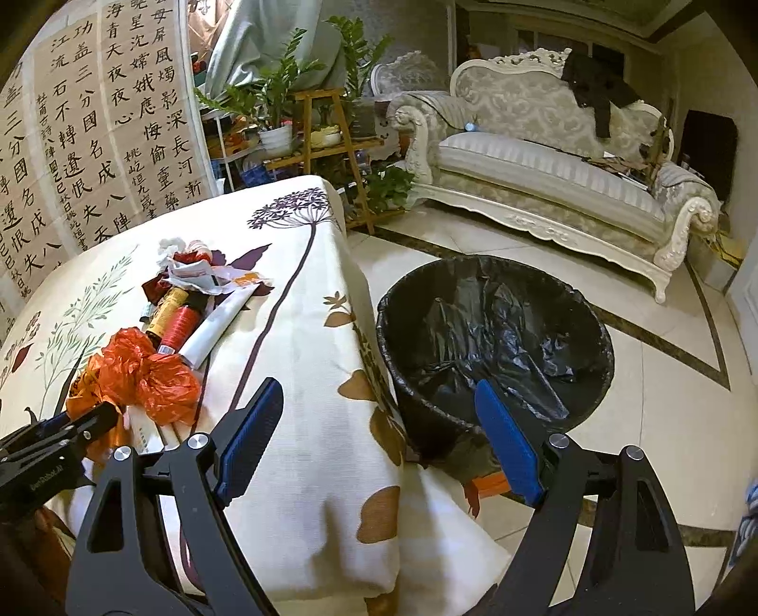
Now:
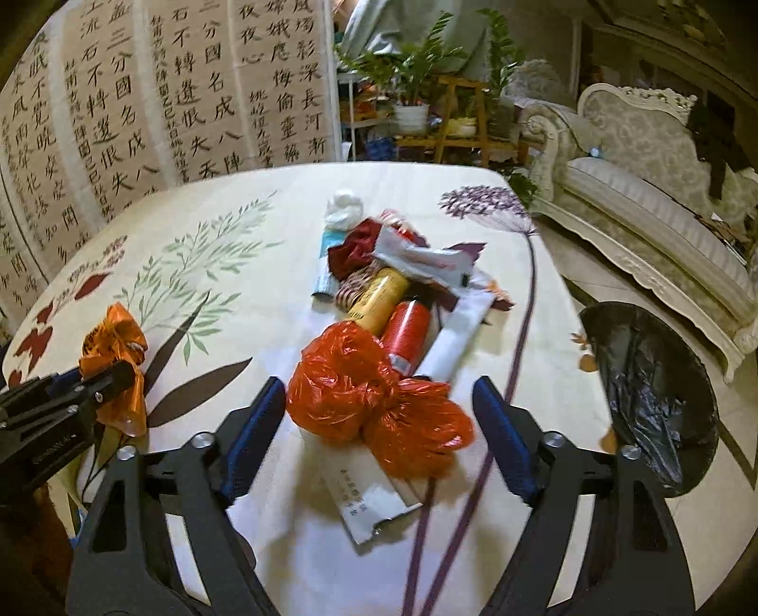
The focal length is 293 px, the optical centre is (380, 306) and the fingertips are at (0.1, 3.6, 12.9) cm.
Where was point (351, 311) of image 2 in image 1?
[150, 324]
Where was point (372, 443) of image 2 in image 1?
[143, 404]
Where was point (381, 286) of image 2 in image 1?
[167, 301]
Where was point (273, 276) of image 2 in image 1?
[124, 315]
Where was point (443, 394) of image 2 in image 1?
[178, 360]
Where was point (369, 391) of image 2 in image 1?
[129, 364]
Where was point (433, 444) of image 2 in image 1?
[172, 396]
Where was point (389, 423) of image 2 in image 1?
[144, 385]
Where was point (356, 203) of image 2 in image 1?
[173, 243]
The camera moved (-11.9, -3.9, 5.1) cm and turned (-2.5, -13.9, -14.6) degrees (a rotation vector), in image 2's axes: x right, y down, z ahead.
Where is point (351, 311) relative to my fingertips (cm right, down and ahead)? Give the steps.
Same point in image 1: (150, 324)
Lens distortion: too large to triangulate
Depth by eye ~ 17.4 cm
Right of the camera = (x - centre x) * depth / focal length = (351 - 380) * 17.4 / 293 = -1.7 cm
Down from the camera = (y - centre y) * depth / focal length = (311 - 306) * 17.4 / 293 = 0.3 cm
Offset = (right, down, depth) - fingertips = (-1.7, 0.3, 17.4) - (0.1, 3.6, 12.9) = (-1.8, -3.3, 4.5) cm
If I closed now, would that point be between the fingertips? no
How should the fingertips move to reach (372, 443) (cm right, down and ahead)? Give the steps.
Same point in image 1: (143, 404)
Lens distortion: too large to triangulate
Depth by eye ~ 11.4 cm
Right of the camera ~ -0.3 cm
Down from the camera ~ 5.8 cm
Offset = (right, down, depth) - fingertips = (-0.3, 5.8, 11.4) - (0.1, 3.6, 12.9) = (-0.4, 2.2, -1.5) cm
If I closed now, would that point be between the fingertips? maybe
